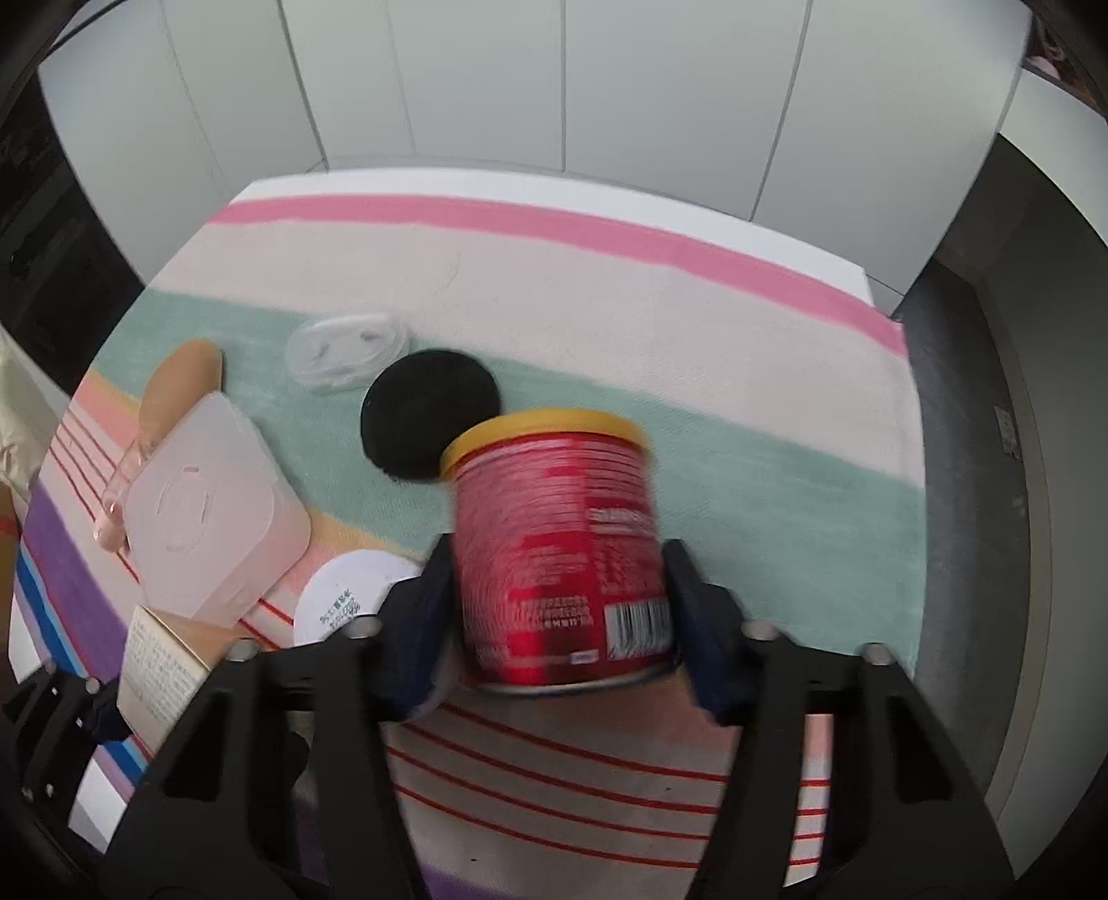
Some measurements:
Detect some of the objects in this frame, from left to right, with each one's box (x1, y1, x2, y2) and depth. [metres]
- white round container: [294, 550, 461, 719], 0.114 m
- black round object: [361, 350, 501, 480], 0.151 m

